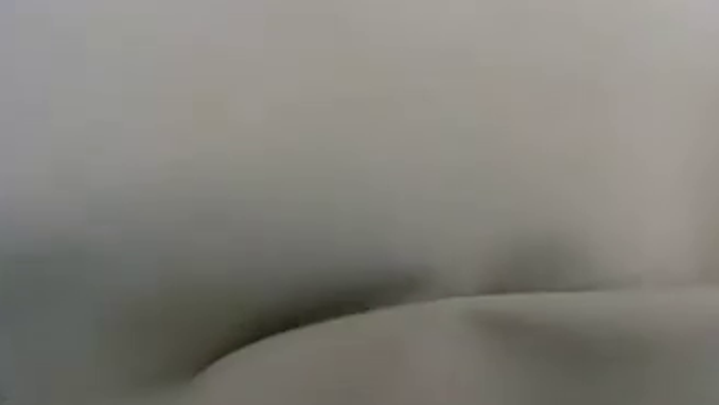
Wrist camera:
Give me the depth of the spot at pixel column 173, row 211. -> About 103 mm
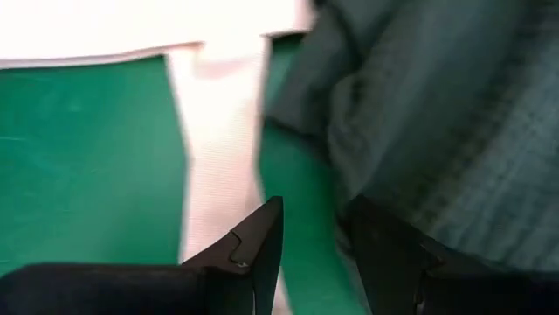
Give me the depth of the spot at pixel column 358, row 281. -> About 113 mm
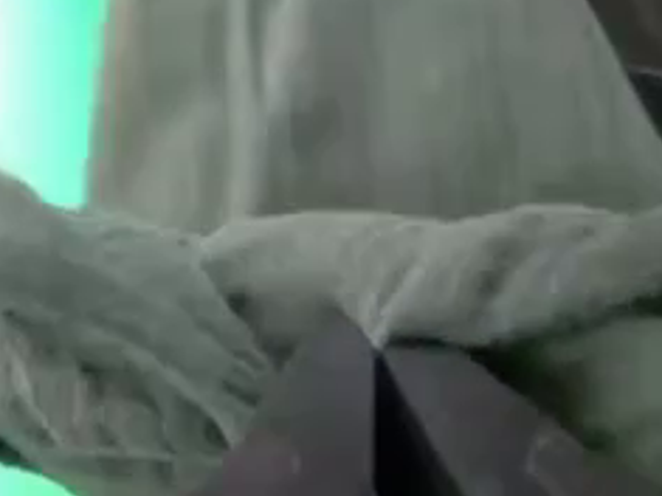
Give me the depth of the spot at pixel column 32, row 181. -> About 284 mm
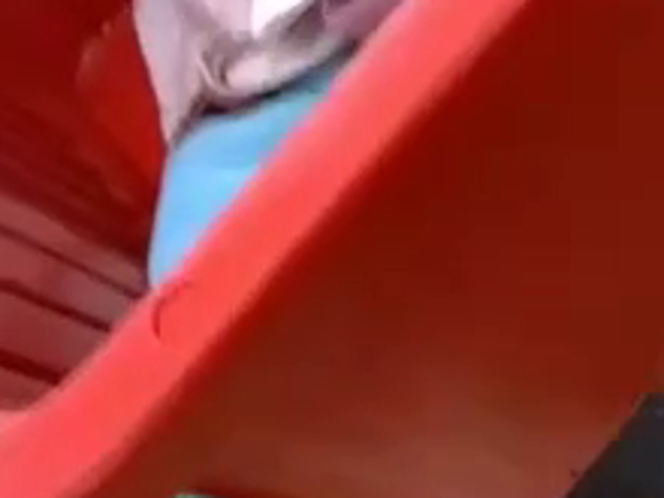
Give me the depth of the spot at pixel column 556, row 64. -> About 139 mm
